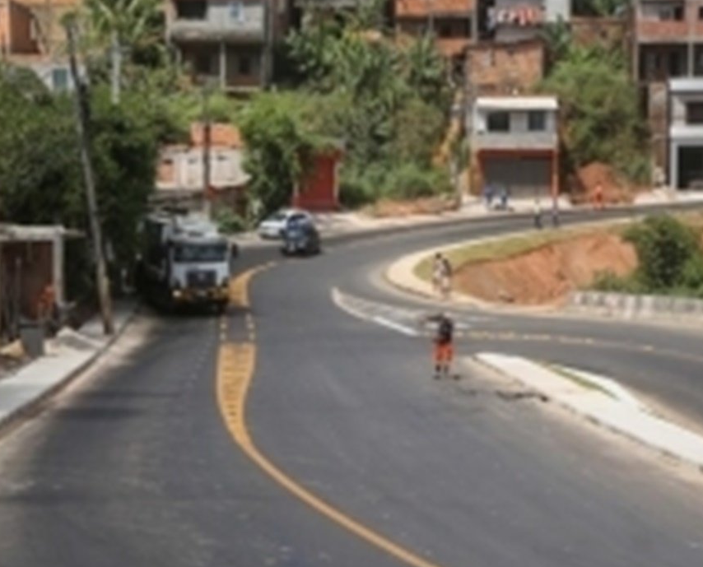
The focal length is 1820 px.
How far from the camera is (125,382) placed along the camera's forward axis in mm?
36765

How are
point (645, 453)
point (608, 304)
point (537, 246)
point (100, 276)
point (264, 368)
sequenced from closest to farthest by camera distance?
1. point (645, 453)
2. point (264, 368)
3. point (100, 276)
4. point (608, 304)
5. point (537, 246)

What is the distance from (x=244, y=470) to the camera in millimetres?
22229

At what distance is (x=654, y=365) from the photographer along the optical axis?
41373mm

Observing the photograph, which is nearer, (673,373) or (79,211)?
(673,373)

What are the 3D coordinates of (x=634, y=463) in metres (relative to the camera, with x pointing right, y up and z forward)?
(3.65, -2.33, 23.34)

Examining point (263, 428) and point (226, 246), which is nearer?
point (263, 428)

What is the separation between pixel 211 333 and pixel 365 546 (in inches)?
1311

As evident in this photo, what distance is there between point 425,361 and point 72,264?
58.2 ft

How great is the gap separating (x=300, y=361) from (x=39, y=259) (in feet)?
41.6

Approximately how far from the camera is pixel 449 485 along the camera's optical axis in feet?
69.4

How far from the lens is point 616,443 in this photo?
83.9 ft

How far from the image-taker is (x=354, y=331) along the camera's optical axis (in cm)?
4944

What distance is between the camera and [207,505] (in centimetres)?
1920

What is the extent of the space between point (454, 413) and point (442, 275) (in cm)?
3242

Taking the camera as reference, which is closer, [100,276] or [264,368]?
[264,368]

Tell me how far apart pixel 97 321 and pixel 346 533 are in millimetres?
36020

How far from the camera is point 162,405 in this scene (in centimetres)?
3124

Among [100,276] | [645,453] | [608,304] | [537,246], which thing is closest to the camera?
[645,453]

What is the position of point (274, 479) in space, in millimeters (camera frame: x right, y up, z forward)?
(-903, -2301, 21402)

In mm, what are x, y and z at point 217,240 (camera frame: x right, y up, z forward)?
(-4117, 1319, 56156)

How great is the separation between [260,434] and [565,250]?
50.1m

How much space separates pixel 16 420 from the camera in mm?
29496
